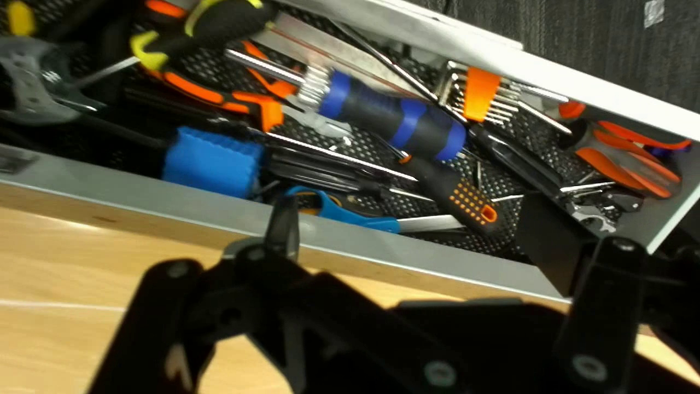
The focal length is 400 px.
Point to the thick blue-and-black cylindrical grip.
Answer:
[378, 109]

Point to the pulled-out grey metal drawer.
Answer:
(575,82)

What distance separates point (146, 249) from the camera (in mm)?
231

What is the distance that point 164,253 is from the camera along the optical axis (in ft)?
0.760
